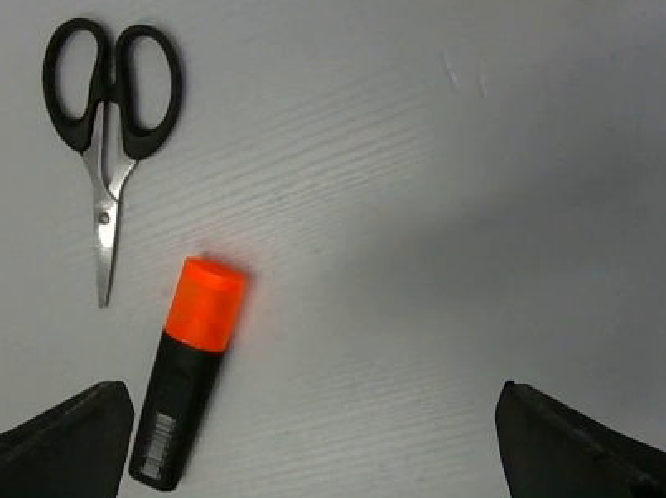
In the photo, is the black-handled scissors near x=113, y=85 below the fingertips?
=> no
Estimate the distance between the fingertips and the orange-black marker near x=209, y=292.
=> 11.8 centimeters
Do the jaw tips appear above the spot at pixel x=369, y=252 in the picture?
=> no
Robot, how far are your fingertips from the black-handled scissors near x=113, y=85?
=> 17.3 centimeters
